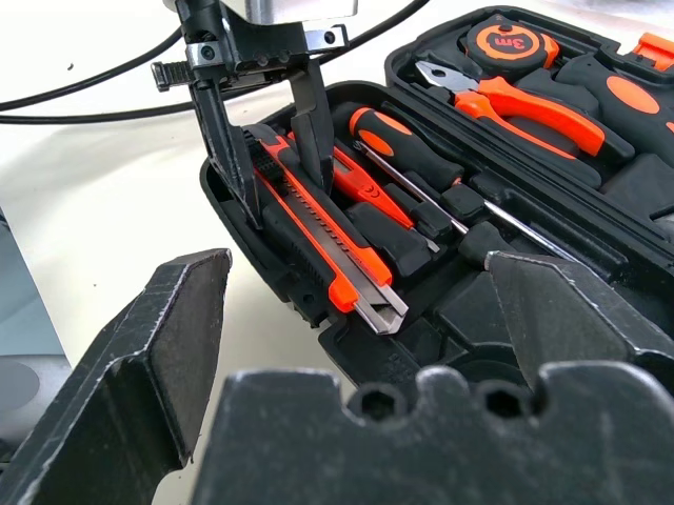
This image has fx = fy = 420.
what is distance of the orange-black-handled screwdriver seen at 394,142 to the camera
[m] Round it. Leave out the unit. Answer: 0.25
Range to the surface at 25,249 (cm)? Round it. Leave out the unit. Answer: 25
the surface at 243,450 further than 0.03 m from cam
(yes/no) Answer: Yes
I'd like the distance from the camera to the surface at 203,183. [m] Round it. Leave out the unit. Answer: 0.24
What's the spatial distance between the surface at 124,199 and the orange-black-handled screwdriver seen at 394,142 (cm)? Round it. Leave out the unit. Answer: 18
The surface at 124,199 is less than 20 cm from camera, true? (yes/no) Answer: No
